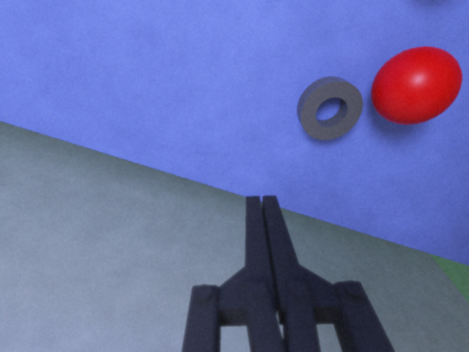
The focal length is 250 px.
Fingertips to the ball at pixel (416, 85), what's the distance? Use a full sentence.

Measured from the fingertips, the ball at pixel (416, 85) is 18 centimeters away.

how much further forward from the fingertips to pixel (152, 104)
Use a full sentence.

Pixel (152, 104) lies ahead of the gripper tips, along the gripper axis, by 17 centimeters.

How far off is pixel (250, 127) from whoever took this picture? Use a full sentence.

The range from the camera to pixel (250, 127) is 28 centimeters.

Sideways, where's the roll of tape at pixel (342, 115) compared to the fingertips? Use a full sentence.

To be in line with the roll of tape at pixel (342, 115), the fingertips should slide 10 centimeters right.

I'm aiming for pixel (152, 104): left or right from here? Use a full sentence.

Pixel (152, 104) lies to the gripper's left.

